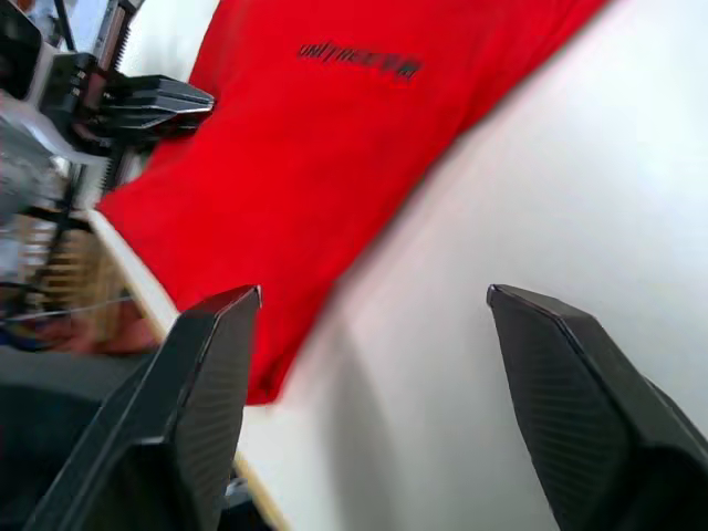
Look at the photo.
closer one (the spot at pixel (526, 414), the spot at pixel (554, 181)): The spot at pixel (526, 414).
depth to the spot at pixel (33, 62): 217 mm.
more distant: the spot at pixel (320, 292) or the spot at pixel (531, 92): The spot at pixel (320, 292).
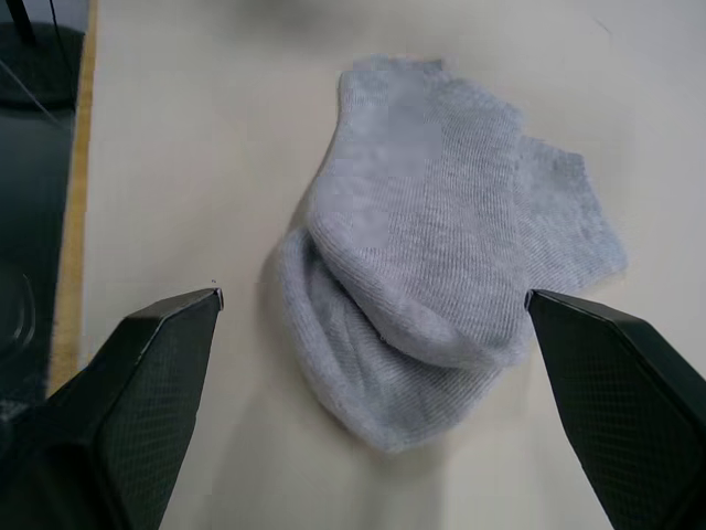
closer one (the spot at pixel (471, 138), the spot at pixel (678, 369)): The spot at pixel (678, 369).
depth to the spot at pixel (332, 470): 113 mm.
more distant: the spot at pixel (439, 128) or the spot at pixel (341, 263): The spot at pixel (439, 128).
